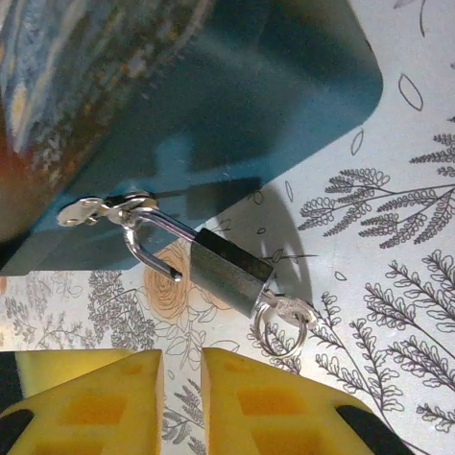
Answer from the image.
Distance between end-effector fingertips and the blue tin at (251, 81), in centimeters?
approximately 7.1 centimeters
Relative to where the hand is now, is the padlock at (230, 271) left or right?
right
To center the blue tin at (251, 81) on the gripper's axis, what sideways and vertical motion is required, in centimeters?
1.6 centimeters to the right, then 6.5 centimeters up
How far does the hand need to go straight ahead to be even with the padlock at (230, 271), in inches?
approximately 1.5 inches
